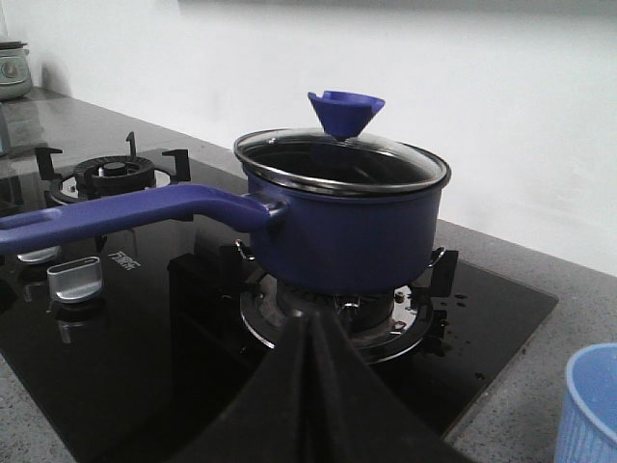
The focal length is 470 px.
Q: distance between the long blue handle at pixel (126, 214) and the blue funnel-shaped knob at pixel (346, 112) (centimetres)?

18.1 cm

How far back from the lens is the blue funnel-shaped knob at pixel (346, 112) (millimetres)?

361 mm

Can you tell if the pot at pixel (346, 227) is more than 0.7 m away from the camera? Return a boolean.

False

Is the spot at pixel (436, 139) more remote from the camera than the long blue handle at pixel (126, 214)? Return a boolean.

True

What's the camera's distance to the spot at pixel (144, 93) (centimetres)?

106.9 cm

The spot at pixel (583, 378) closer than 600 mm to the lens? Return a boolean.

True

